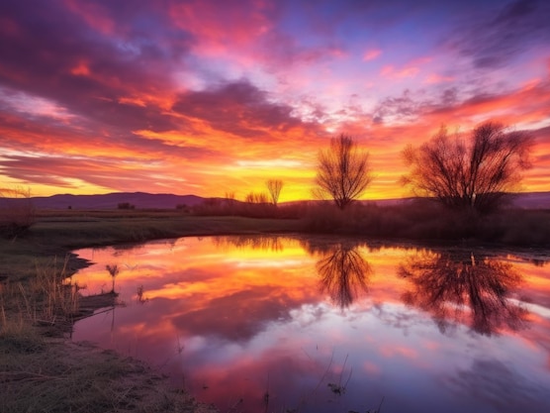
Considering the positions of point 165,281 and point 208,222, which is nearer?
point 165,281

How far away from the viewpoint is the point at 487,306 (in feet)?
34.4

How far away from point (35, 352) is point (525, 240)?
26.7 m

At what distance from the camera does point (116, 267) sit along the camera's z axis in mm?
13762

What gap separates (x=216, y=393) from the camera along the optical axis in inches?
205

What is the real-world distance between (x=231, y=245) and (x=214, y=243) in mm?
1976

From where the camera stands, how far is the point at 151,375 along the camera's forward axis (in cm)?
550

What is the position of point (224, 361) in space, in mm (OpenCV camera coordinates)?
(-908, 2742, 6400)

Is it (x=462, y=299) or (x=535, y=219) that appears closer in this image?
(x=462, y=299)

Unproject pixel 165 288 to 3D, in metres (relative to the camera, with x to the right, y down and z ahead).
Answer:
(-3.73, 2.80, 12.22)

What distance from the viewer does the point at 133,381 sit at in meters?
5.16

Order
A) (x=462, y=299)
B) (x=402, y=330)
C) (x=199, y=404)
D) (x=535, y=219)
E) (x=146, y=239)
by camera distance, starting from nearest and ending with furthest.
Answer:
(x=199, y=404)
(x=402, y=330)
(x=462, y=299)
(x=535, y=219)
(x=146, y=239)

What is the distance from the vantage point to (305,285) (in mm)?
12921

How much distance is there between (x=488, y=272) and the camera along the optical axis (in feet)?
50.0

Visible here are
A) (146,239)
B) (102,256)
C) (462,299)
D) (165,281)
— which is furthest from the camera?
(146,239)

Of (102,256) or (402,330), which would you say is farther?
(102,256)

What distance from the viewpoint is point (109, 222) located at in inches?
1213

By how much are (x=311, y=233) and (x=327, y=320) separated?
2700cm

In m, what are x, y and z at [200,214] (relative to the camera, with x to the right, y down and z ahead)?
(-10.84, 1.17, 52.08)

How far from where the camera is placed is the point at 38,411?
4.09 m

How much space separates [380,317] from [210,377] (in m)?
5.13

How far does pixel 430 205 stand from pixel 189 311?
24998 mm

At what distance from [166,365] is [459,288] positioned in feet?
34.3
